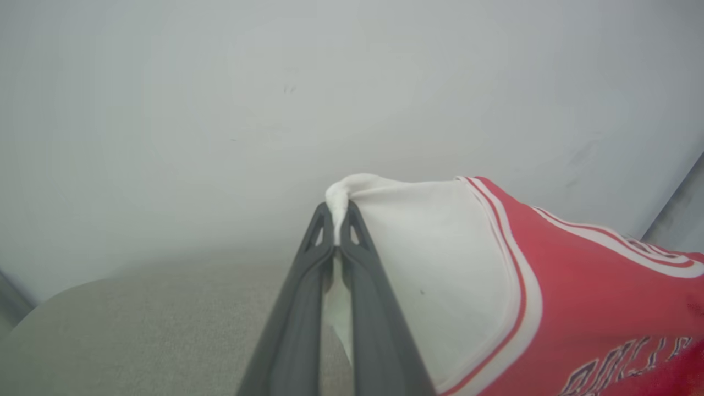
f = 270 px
- For this image, determine the depth of the surface at (147, 31). (Unit: centimeters) Format: JSON
- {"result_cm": 40.5}
- For this image, determine the depth of the surface at (71, 54). (Unit: centimeters) Format: JSON
- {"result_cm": 40.1}
- For this image, determine the depth of the surface at (150, 18). (Unit: centimeters) Format: JSON
- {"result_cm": 39.8}
- For this image, determine the depth of the surface at (298, 212). (Unit: centimeters) Format: JSON
- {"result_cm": 60.6}
- For this image, determine the depth of the surface at (216, 304). (Unit: centimeters) Format: JSON
- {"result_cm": 36.7}
